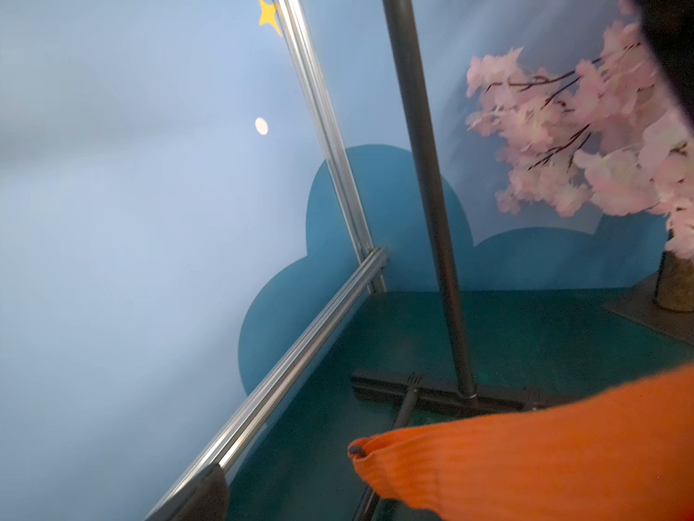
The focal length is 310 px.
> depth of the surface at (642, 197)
It's 24.7 cm away.
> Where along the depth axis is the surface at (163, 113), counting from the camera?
41.8 cm.
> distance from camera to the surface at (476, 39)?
It's about 50.0 cm away.
